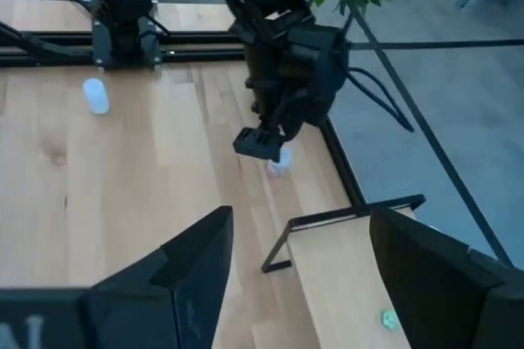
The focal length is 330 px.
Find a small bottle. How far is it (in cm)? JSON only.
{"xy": [97, 97], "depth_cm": 56.1}
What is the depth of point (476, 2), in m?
2.982
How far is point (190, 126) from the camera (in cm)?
62.8
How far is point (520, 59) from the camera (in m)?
2.658
